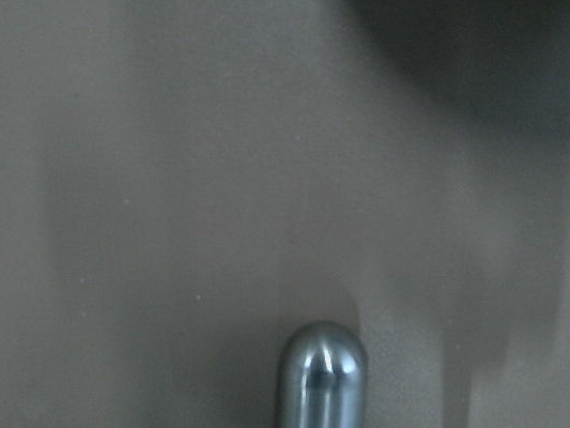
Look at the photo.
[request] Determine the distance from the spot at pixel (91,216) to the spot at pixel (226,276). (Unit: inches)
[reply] 2 inches
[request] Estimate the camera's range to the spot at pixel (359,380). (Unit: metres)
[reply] 0.14 metres
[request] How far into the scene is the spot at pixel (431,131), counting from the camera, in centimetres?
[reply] 14 centimetres
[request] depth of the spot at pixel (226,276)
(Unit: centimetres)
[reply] 15 centimetres
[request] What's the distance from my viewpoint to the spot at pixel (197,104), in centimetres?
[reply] 14 centimetres
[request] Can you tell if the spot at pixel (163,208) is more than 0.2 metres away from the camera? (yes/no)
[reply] no
